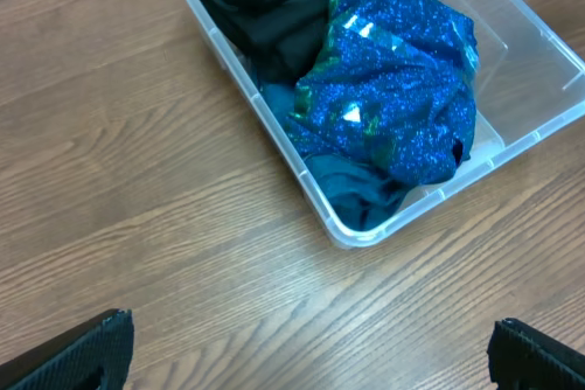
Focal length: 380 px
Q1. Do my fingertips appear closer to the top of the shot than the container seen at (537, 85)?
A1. Nope.

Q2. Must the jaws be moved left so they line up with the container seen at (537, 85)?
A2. nope

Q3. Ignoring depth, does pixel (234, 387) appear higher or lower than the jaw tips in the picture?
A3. In the picture, pixel (234, 387) appears lower than the jaw tips.

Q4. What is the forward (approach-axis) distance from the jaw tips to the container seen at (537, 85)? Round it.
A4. 32 cm more.

